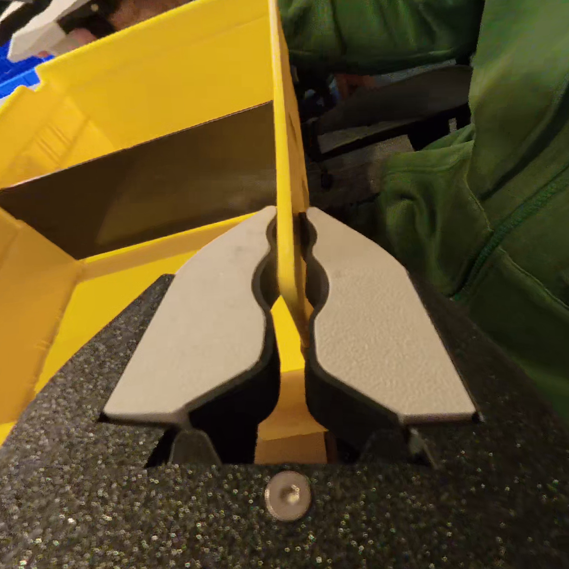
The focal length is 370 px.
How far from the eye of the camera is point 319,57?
0.37 m

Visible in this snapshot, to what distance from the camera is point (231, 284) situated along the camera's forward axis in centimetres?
9.2

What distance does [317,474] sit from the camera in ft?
0.18

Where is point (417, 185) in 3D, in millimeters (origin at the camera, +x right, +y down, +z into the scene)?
(128, -97, 345)

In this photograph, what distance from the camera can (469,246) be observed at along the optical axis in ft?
0.89

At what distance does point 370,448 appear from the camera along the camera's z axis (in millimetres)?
61

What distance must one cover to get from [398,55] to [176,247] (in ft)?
0.99

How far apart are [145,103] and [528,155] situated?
12.05 inches

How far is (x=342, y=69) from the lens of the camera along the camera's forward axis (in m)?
0.39

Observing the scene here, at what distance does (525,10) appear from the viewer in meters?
0.22

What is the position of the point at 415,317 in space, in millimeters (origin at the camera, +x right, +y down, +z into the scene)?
(29, 7, 83)

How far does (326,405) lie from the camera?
0.245 ft

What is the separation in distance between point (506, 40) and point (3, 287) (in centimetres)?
36.6

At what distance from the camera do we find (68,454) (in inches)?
2.44

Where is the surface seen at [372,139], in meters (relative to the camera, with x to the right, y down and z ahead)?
(0.107, -0.177, 0.428)
